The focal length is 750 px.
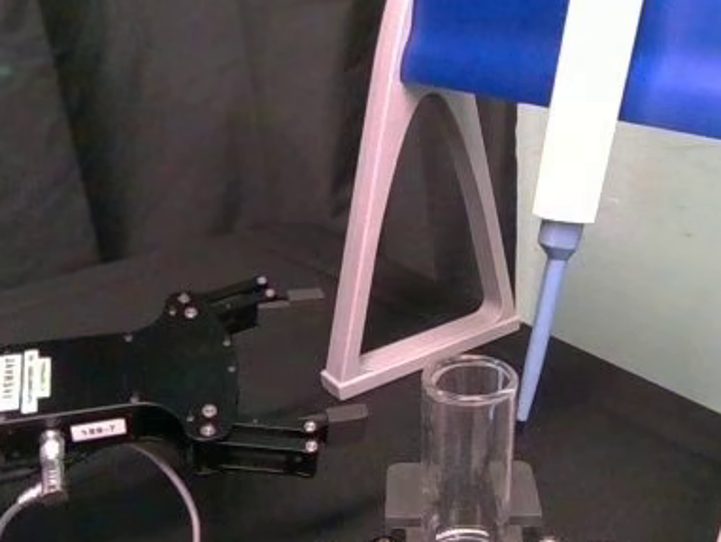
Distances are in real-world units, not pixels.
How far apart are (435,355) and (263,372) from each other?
4.95 inches

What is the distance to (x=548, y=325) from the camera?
0.345 m

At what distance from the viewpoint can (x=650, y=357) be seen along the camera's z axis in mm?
869

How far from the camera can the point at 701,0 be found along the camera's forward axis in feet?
0.949

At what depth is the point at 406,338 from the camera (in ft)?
1.934

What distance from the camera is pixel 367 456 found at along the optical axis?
454mm

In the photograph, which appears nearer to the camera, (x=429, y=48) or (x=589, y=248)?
(x=429, y=48)

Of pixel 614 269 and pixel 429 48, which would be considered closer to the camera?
pixel 429 48

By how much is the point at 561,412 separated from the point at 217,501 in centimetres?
22.1

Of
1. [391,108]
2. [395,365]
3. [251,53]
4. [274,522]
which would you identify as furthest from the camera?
[251,53]

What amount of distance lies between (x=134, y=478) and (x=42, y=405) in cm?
15.3

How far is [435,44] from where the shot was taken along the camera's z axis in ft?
1.402

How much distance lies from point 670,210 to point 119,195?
575 millimetres

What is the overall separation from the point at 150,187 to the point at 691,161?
55.5cm

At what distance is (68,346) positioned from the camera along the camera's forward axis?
0.333 meters

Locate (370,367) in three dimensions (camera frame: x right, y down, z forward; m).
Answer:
(0.008, 0.067, 0.525)

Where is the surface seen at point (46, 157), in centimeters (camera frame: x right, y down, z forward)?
(-28.6, -10.4, 69.0)

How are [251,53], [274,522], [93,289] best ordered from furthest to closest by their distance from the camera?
[251,53]
[93,289]
[274,522]

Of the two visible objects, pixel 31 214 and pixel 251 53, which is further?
pixel 251 53

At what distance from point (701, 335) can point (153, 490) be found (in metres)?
0.617

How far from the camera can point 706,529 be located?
0.379 metres

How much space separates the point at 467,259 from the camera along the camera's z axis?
36.62 inches

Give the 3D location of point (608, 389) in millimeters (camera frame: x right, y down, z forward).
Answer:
(169, 81, 498)
